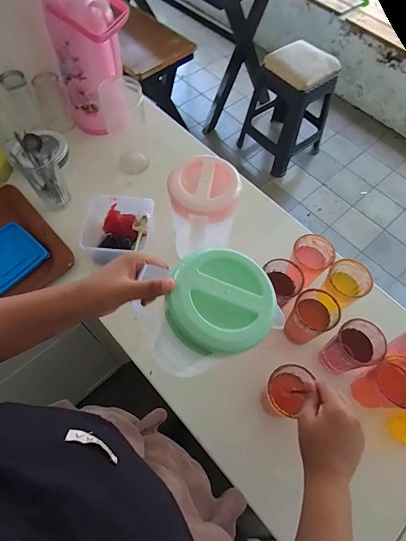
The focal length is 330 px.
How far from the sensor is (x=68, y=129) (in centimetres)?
95.3

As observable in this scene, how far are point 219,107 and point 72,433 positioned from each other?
1990 millimetres

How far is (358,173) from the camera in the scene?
188.2 cm

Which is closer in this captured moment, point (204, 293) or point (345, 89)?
point (204, 293)

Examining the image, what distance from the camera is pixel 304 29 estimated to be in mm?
2096

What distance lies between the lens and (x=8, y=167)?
0.867 meters

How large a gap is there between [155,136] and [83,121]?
0.210 metres

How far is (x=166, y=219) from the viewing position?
2.809 ft

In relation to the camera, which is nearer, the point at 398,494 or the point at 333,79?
the point at 398,494

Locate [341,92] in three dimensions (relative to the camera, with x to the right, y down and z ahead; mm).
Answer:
(879, -1131, 2118)

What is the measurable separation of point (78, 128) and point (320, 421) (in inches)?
36.81

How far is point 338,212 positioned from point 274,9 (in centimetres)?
133.8

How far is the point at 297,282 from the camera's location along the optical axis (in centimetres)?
63.0

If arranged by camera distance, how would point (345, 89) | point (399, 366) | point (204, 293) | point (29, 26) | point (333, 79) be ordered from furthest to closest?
point (345, 89)
point (333, 79)
point (29, 26)
point (399, 366)
point (204, 293)

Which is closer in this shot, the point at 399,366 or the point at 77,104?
the point at 399,366

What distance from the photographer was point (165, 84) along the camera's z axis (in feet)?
5.507

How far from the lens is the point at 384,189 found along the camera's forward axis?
71.08 inches

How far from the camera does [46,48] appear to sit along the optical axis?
31.77 inches

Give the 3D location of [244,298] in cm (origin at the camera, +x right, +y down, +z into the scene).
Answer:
(4.7, 3.2, 37.8)

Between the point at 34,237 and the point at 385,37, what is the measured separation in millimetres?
2054

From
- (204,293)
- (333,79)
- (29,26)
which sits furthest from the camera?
(333,79)

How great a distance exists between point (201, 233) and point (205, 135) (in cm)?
164.6

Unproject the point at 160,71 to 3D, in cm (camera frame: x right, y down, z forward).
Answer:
(-19.5, -90.5, 152.0)
